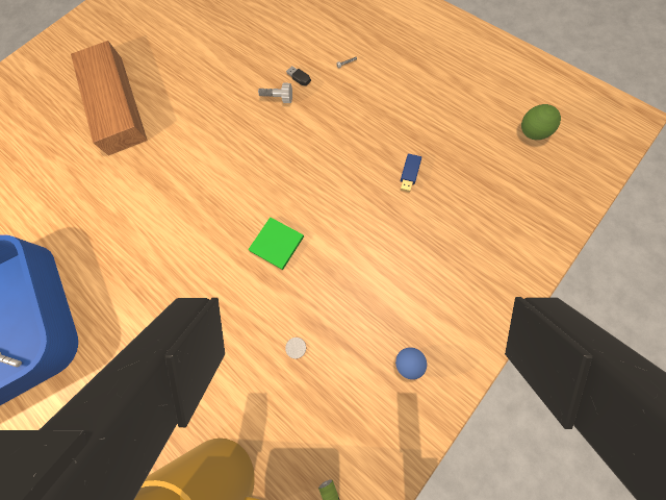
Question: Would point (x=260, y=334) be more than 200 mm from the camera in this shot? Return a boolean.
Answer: True

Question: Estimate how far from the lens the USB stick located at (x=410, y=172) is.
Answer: 389 mm

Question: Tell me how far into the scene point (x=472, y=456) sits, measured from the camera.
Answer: 1004 mm

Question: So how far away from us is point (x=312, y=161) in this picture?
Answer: 410 mm

